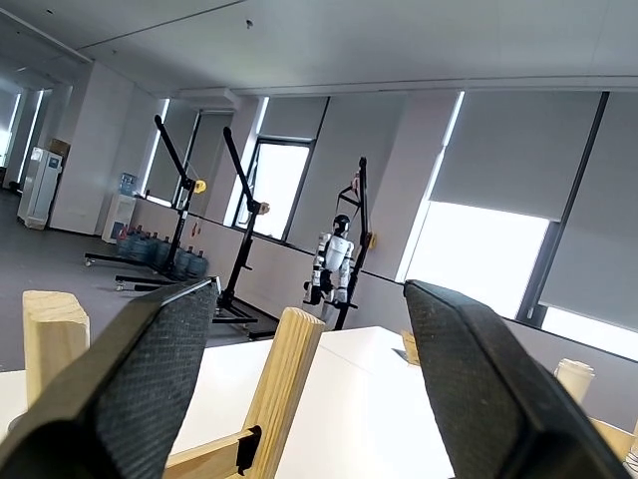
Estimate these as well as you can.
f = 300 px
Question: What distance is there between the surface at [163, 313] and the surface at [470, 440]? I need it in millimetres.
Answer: roughly 71 mm

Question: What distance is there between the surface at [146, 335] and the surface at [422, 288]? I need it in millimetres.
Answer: roughly 69 mm

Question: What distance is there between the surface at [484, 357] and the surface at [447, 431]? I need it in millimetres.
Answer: roughly 27 mm

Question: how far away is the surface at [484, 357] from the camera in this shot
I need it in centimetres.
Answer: Roughly 5.8 cm from the viewpoint.

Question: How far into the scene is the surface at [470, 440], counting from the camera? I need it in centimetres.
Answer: Roughly 6.4 cm from the viewpoint.

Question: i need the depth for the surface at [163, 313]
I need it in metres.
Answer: Looks like 0.068 m.

